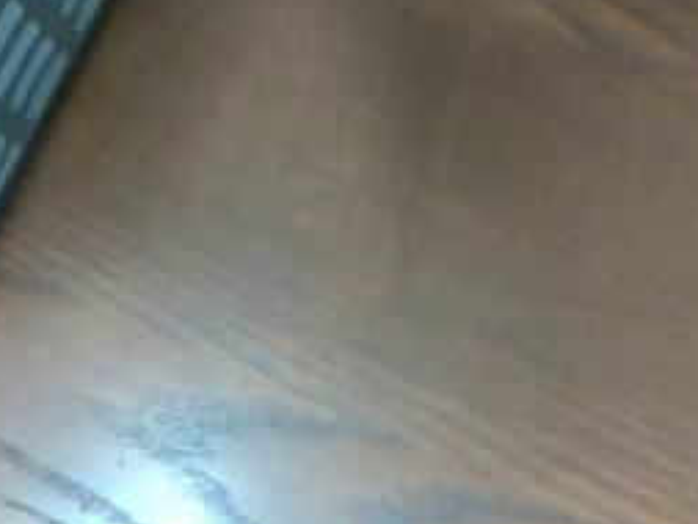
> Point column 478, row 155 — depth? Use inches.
That's 14.6 in.
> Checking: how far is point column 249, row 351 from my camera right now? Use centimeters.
Around 36.3 cm.
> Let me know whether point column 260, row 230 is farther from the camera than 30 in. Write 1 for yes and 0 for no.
0
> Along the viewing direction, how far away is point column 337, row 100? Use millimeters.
That's 369 mm.
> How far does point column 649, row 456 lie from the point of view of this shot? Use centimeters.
Around 36.8 cm.
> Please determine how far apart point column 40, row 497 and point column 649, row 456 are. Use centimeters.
I get 24.8 cm.
